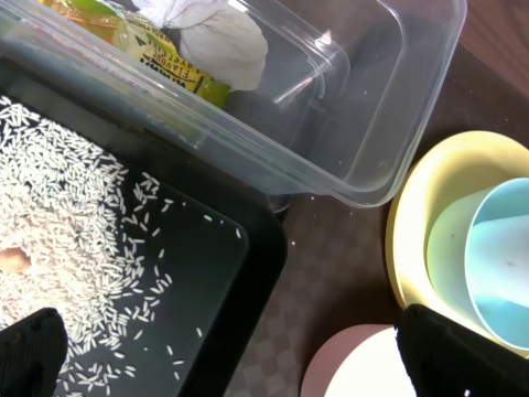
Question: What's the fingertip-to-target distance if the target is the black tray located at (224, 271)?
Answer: about 143 millimeters

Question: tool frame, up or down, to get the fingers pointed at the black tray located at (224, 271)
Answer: down

